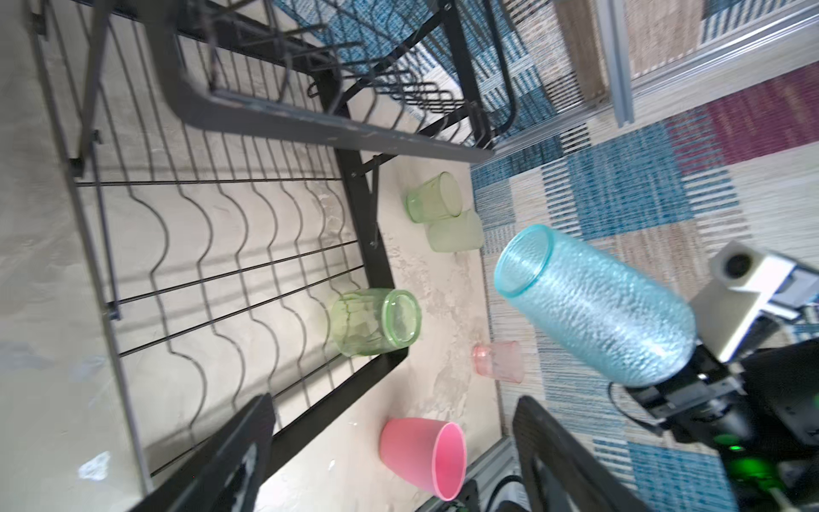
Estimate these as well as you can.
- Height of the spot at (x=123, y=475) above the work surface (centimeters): 0
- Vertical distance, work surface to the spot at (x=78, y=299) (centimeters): 0
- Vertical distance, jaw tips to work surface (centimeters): 26
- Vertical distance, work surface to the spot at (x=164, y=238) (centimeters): 3
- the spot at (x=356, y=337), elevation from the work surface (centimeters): 6
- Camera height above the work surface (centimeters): 33
